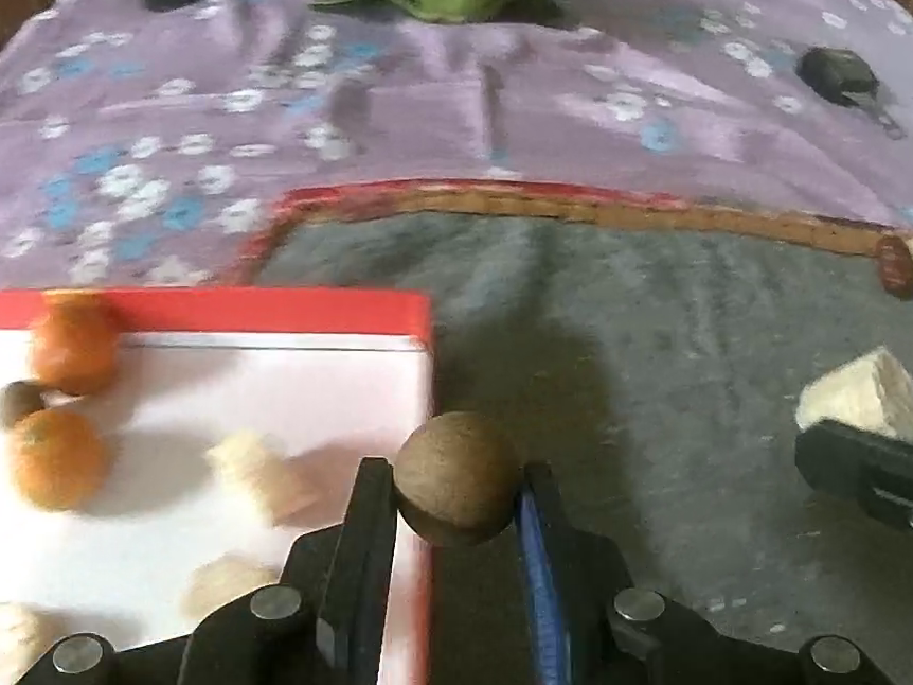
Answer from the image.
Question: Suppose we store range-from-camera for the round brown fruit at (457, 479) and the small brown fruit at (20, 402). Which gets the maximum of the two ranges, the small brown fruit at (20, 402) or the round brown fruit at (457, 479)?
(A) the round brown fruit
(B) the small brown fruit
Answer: (B) the small brown fruit

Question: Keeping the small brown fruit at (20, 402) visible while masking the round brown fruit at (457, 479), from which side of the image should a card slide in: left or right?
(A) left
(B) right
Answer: (B) right

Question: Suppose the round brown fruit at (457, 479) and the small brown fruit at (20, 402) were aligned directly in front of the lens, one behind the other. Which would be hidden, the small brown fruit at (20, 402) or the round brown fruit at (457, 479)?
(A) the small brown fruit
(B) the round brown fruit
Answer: (A) the small brown fruit

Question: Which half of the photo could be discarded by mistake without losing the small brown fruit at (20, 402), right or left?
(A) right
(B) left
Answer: (A) right

